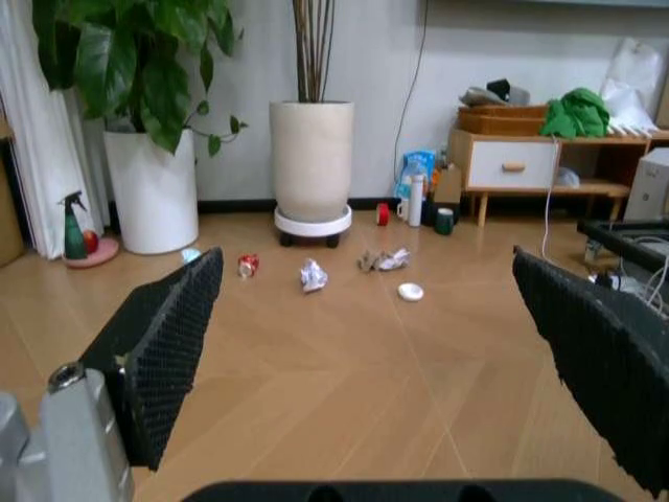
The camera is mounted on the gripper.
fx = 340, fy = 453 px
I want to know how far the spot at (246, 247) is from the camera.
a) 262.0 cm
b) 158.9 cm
b
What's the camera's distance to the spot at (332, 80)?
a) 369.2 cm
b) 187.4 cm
b
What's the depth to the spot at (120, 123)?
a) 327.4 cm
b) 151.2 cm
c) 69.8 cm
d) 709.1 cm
b
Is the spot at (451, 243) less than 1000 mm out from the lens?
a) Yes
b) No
b
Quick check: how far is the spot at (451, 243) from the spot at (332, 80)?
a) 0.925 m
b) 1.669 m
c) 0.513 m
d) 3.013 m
a
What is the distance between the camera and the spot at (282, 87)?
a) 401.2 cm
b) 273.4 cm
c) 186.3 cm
c
